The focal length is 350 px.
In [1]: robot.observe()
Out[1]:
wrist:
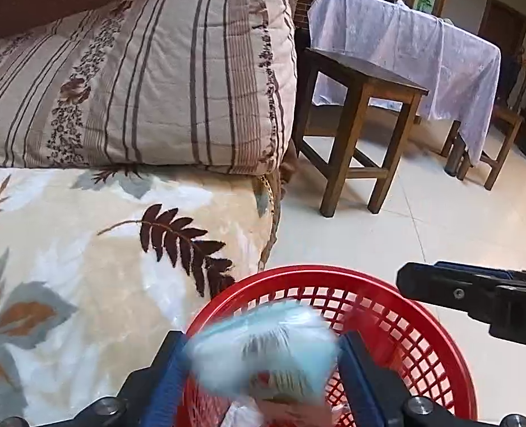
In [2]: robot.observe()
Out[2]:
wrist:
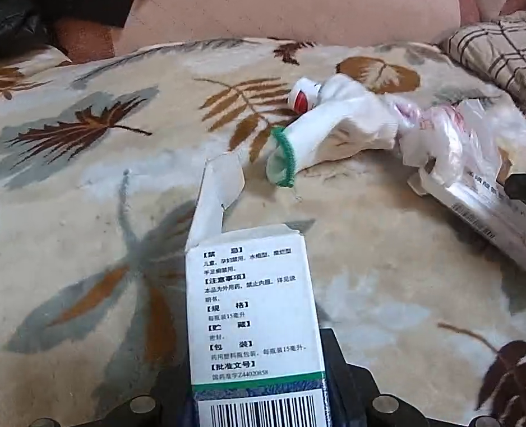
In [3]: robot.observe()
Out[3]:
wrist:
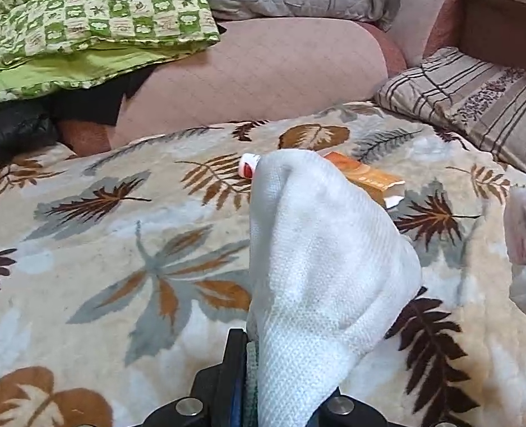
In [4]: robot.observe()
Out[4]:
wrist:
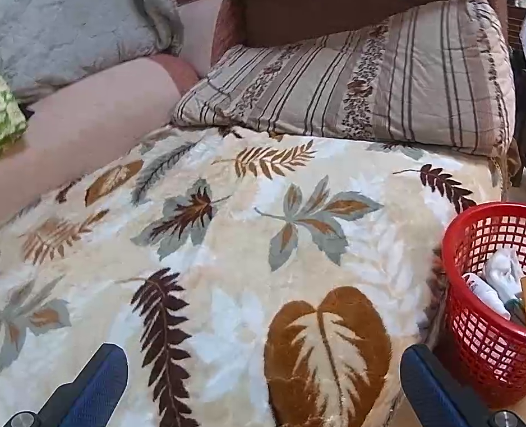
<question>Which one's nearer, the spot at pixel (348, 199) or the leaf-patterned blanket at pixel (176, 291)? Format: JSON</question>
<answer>{"result": "leaf-patterned blanket at pixel (176, 291)"}</answer>
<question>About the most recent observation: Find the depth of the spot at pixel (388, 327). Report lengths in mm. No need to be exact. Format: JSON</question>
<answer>{"result_mm": 257}</answer>
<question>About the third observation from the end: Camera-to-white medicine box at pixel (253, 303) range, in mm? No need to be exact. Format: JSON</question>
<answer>{"result_mm": 85}</answer>
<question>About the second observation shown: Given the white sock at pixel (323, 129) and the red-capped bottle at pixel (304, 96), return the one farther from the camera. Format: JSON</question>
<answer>{"result": "red-capped bottle"}</answer>
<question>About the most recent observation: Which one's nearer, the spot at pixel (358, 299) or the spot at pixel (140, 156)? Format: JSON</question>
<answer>{"result": "spot at pixel (358, 299)"}</answer>
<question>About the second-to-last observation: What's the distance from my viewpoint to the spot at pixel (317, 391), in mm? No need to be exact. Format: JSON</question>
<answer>{"result_mm": 70}</answer>
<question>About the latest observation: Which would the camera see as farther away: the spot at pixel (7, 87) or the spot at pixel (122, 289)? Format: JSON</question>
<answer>{"result": "spot at pixel (7, 87)"}</answer>
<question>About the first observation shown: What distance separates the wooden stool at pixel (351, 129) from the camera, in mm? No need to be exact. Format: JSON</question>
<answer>{"result_mm": 931}</answer>
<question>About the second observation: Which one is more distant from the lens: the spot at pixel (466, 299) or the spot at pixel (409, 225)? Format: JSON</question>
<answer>{"result": "spot at pixel (409, 225)"}</answer>
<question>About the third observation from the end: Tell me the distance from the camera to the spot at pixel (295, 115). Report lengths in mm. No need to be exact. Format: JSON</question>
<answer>{"result_mm": 273}</answer>
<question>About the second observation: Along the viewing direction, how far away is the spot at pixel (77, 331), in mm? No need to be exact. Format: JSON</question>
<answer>{"result_mm": 131}</answer>
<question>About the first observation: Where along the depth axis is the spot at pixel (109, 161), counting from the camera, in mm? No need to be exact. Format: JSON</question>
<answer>{"result_mm": 362}</answer>
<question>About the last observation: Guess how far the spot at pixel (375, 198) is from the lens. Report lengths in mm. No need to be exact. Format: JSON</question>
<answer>{"result_mm": 394}</answer>
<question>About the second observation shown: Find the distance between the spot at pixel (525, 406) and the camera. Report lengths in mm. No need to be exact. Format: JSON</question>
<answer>{"result_mm": 114}</answer>
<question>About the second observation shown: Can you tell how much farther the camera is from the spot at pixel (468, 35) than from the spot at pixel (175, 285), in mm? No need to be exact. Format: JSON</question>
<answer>{"result_mm": 316}</answer>
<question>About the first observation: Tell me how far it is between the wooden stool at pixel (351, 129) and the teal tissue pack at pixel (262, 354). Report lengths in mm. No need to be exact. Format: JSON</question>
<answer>{"result_mm": 906}</answer>
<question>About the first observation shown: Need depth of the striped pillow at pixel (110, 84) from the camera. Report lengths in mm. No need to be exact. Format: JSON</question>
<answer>{"result_mm": 366}</answer>
